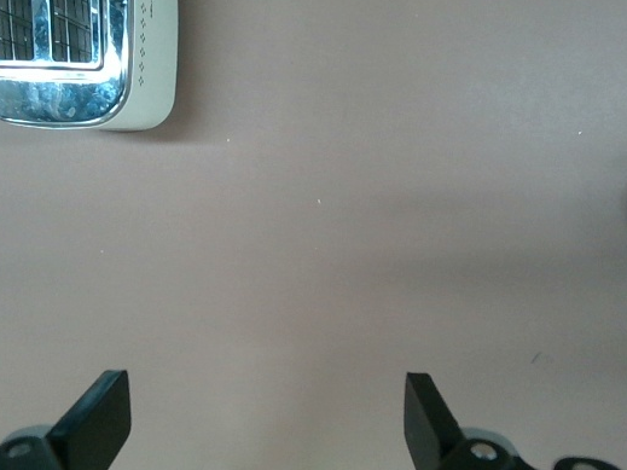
How far should you strafe to line up with the toaster (cm)?
19.7 cm to the left.
tell me up or down in the wrist image to point at the toaster
Up.
So how far away from us is the toaster in this picture (cm)?
42.1 cm.
